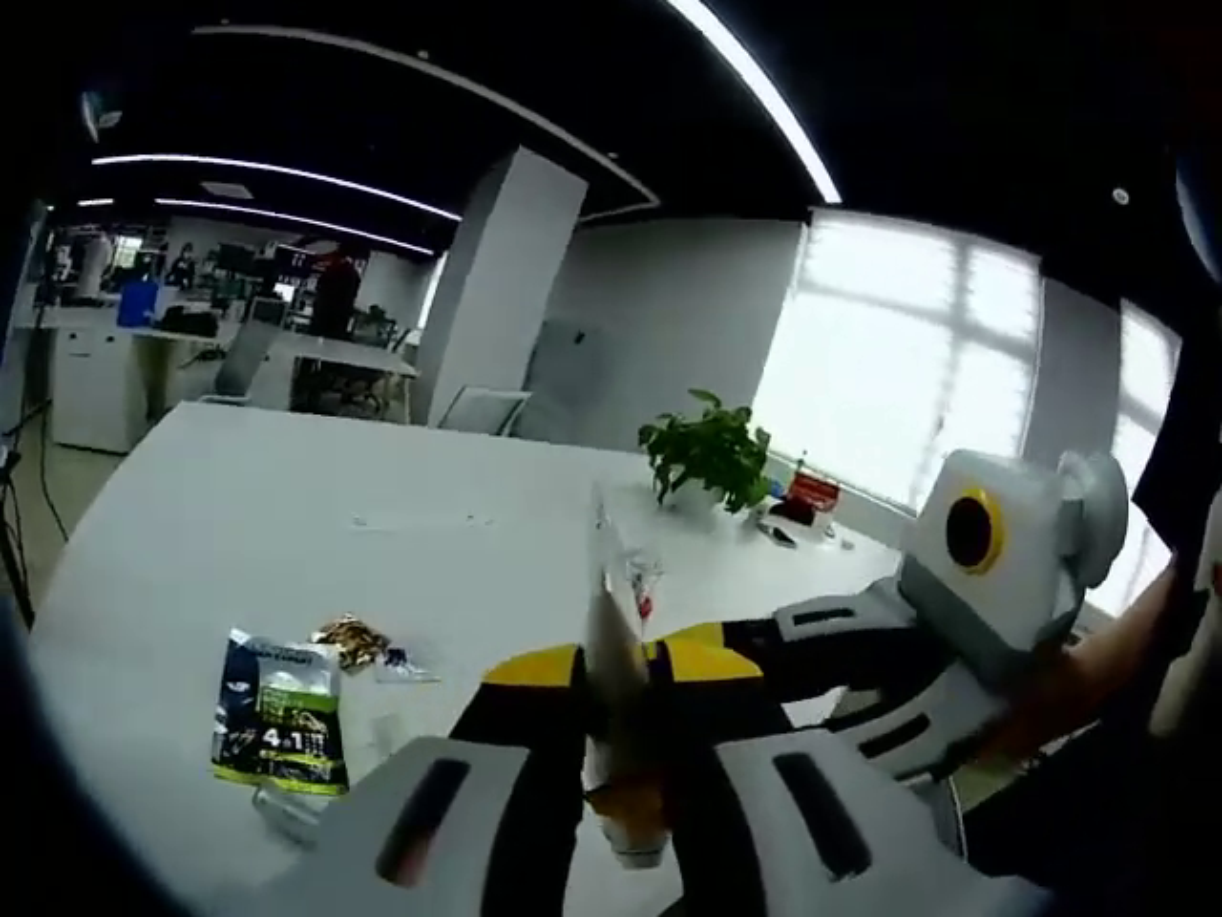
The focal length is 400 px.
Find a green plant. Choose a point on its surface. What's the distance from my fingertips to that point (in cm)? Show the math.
Where the fingertips would meet: at (612, 613), depth: about 12.4 cm
Green plant: at (711, 449), depth: about 102.3 cm
Ahead = object depth - fingertip depth = 102.3 - 12.4 = 89.9 cm
Right of the fingertips: about 23.6 cm
Down from the fingertips: about -7.0 cm
Distance = sqrt(ahead^2 + right^2 + down^2) = sqrt(89.9^2 + 23.6^2 + (-7.0)^2) = 93.2 cm
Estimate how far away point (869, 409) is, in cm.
214.1
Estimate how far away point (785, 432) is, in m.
2.51
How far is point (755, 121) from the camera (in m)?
1.89
